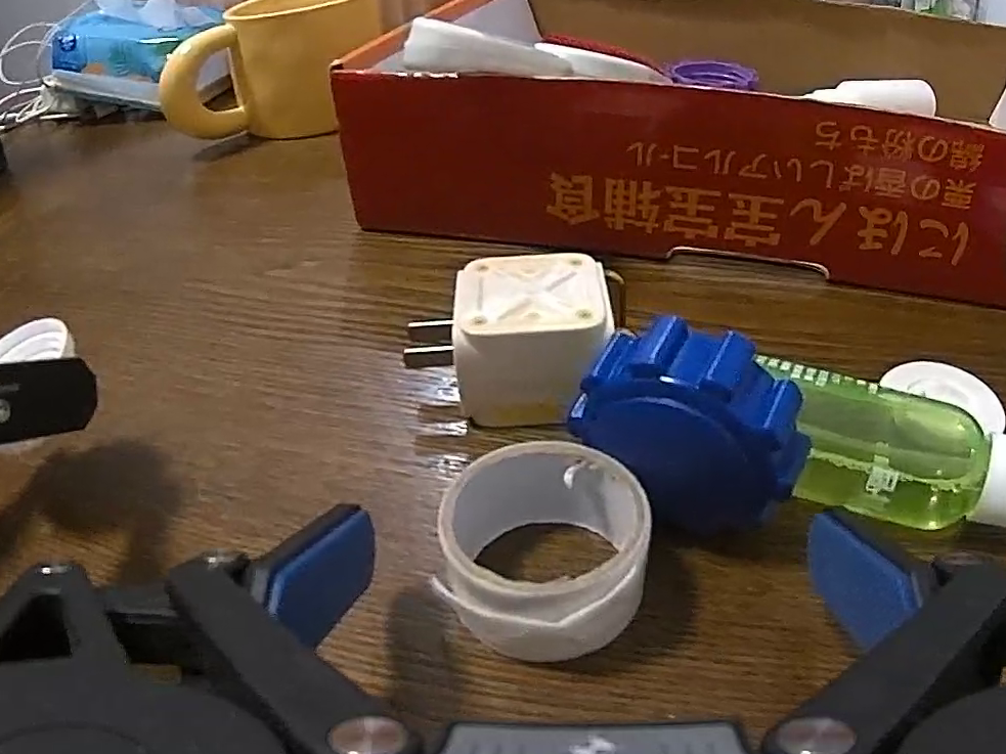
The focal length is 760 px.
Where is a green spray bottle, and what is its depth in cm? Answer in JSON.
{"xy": [912, 451], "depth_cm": 16.5}
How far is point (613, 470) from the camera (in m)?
0.16
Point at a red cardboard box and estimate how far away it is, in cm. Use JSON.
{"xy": [756, 210], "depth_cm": 26.0}
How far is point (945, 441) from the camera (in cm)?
16.5
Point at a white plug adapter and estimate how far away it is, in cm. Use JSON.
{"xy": [527, 349], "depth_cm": 19.6}
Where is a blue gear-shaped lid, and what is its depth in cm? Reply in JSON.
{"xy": [690, 432], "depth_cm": 15.3}
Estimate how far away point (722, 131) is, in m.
0.24
